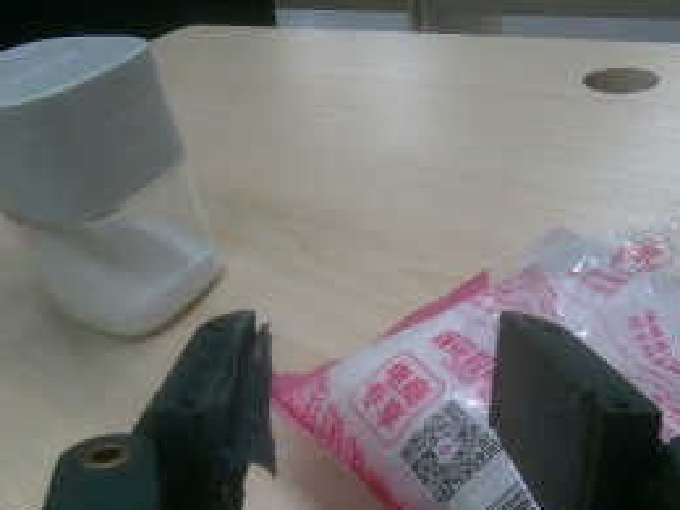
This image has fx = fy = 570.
I'd like the real length of the container located at [56, 111], please.
[A] 5 inches
[B] 3 inches
Answer: A
Determine the physical width of the container located at [56, 111].
[A] 2 inches
[B] 3 inches
[C] 1 inch
Answer: B
How far off is the container located at [56, 111] from whoever took this picture?
[A] 5 inches
[B] 8 inches
Answer: B
